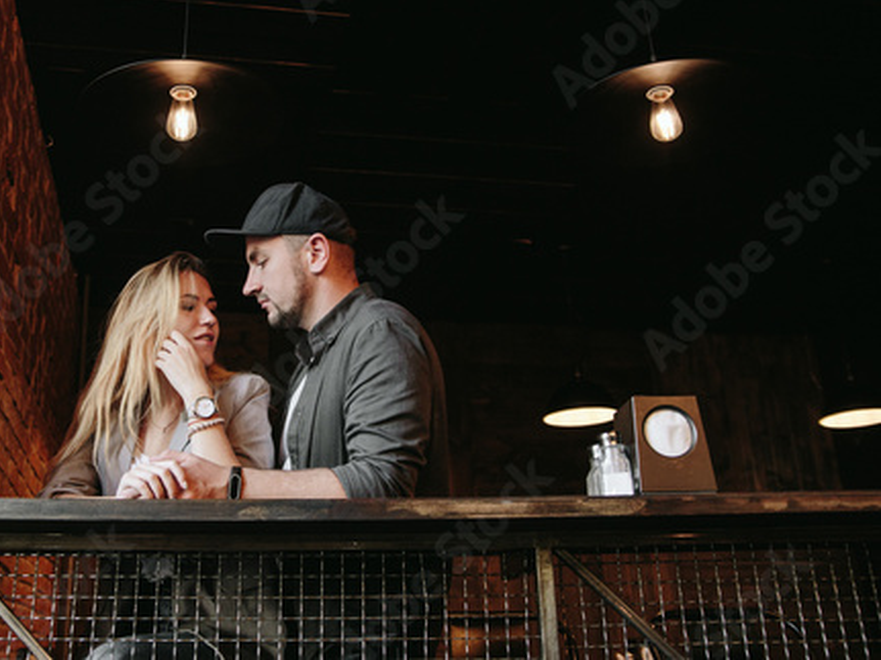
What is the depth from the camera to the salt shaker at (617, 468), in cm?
168.6
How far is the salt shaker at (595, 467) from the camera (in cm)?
177.0
